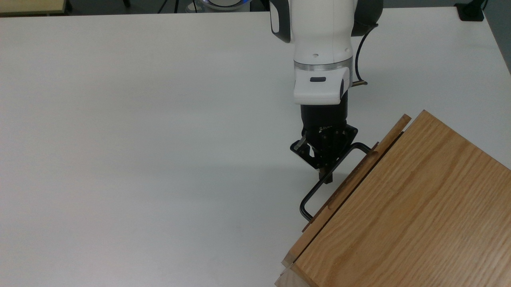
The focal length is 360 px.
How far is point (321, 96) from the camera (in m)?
0.477
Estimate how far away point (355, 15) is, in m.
0.559
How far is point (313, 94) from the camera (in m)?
0.479
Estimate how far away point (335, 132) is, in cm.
58.5
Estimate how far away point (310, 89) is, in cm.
48.1
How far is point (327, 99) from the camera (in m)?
0.477
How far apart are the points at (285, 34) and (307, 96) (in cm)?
12.4
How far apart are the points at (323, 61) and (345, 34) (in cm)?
4.7
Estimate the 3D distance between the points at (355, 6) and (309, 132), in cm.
20.8
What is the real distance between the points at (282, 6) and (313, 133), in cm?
20.0
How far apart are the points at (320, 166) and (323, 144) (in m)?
0.052
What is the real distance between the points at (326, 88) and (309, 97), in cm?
2.6
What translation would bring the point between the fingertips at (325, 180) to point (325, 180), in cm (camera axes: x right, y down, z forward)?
-0.3, -0.2, -1.2
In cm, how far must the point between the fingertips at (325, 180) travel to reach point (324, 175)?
2.0
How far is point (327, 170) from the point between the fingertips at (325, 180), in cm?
3.2
